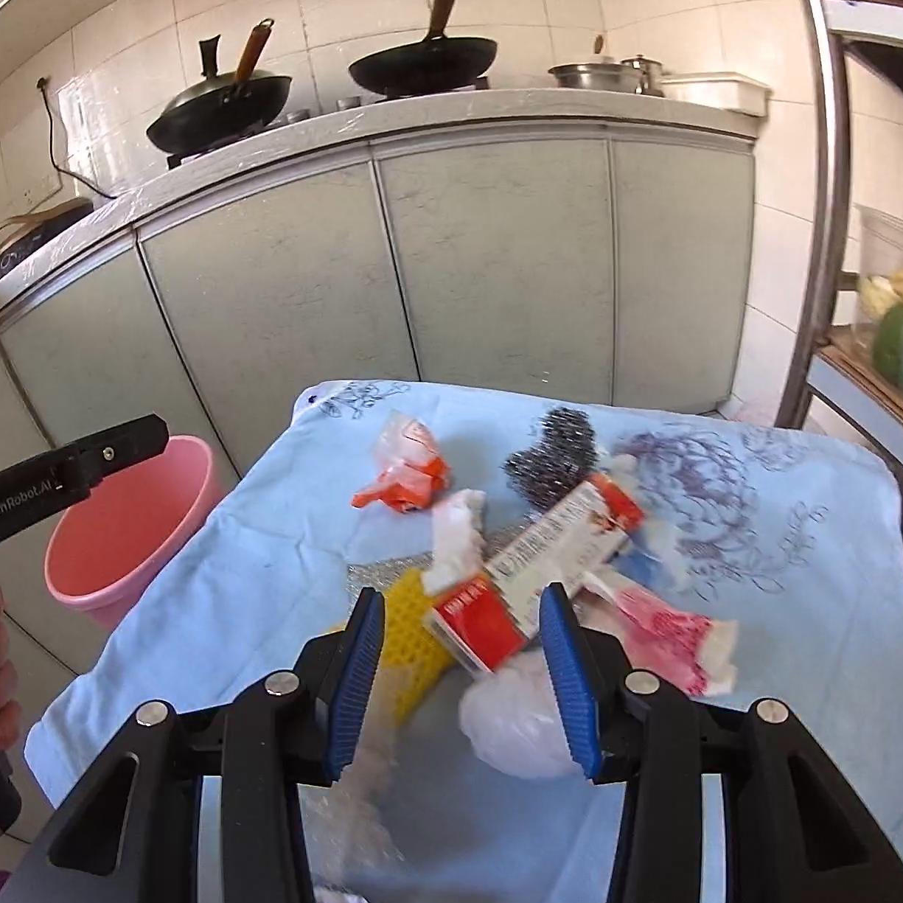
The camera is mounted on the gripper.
> Sweeping your eyes right to left across the picture, which one do you see second, the orange-white wrapper at 407,474 or the steel scourer?
the orange-white wrapper
> If the steel scourer were pushed toward the right edge of the photo, would it get horizontally farther from the orange-white wrapper at 407,474?
yes
